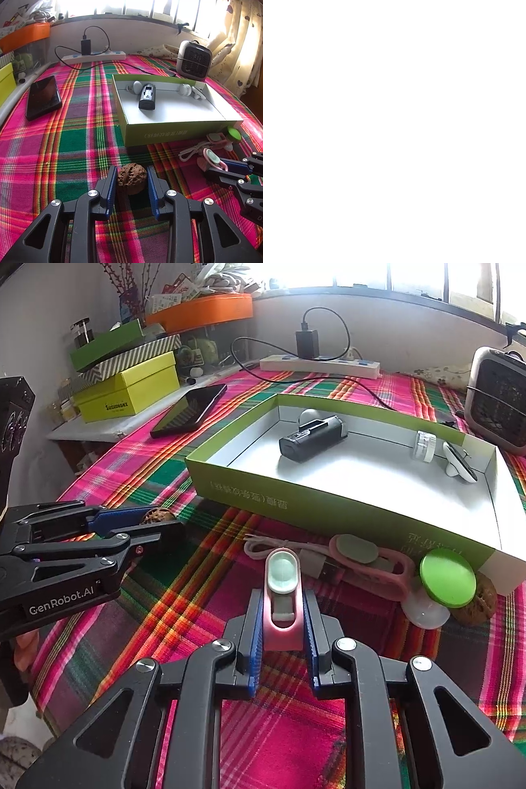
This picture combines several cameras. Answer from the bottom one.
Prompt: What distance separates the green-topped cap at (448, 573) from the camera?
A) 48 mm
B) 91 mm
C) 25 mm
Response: B

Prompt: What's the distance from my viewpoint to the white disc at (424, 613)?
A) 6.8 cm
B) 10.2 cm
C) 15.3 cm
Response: B

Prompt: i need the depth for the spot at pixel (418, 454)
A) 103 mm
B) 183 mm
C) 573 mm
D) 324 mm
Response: B

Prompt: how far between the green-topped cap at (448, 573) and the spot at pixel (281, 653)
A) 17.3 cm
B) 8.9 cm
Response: B

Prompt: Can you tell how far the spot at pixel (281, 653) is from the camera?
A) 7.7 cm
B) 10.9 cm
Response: B

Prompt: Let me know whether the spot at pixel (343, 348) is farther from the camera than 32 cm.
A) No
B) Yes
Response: B

